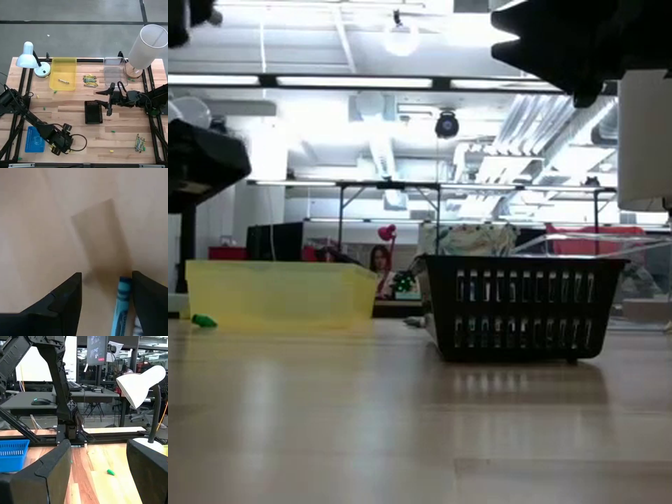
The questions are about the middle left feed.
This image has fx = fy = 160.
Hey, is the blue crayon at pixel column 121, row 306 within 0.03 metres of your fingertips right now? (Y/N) Y.
